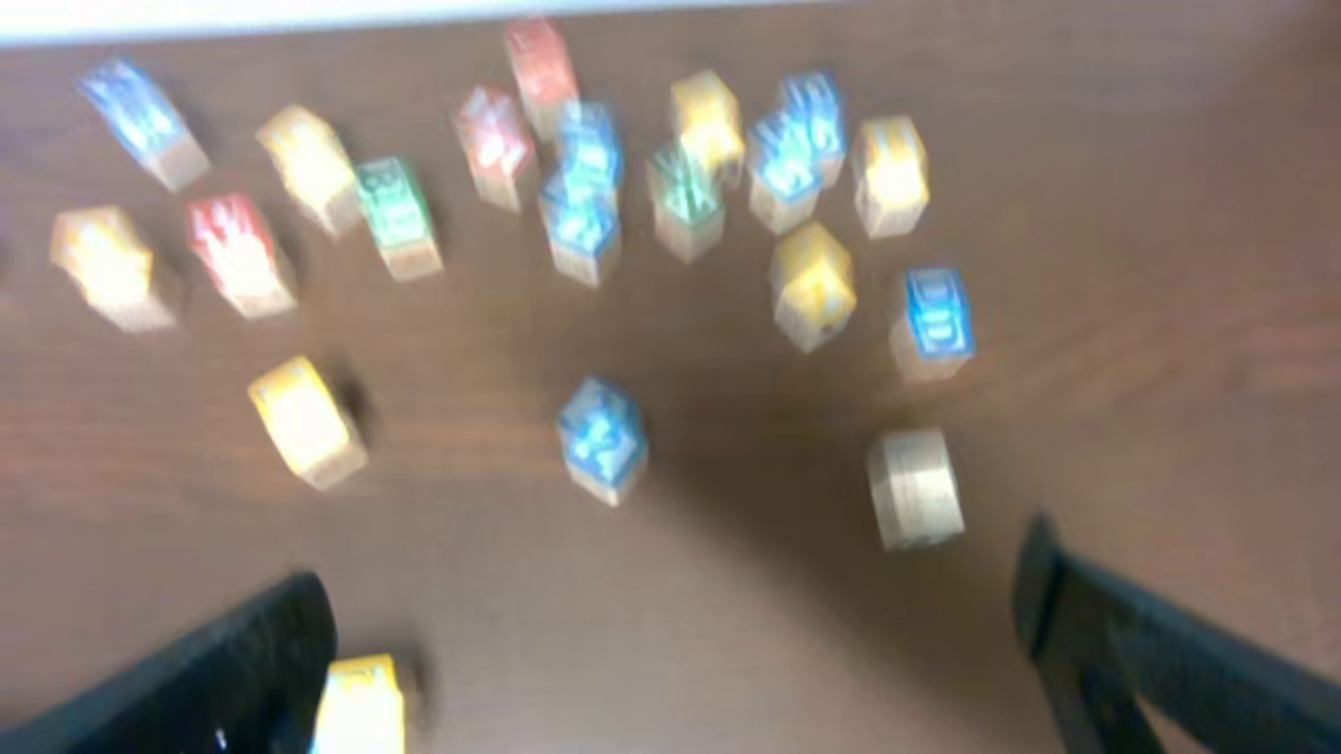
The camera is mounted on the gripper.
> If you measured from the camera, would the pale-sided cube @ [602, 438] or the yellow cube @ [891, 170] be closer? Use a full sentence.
Looking at the pale-sided cube @ [602, 438] and the yellow cube @ [891, 170], the camera sits closer to the pale-sided cube.
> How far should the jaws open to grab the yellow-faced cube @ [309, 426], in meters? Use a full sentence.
A gripper closing on the yellow-faced cube @ [309, 426] needs an opening of about 0.034 meters.
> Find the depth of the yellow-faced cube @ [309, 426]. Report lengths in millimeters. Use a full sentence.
In camera coordinates, the yellow-faced cube @ [309, 426] has a depth of 323 millimeters.
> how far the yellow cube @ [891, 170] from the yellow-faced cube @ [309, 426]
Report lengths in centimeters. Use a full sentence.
The yellow cube @ [891, 170] and the yellow-faced cube @ [309, 426] are 34.5 centimeters apart.
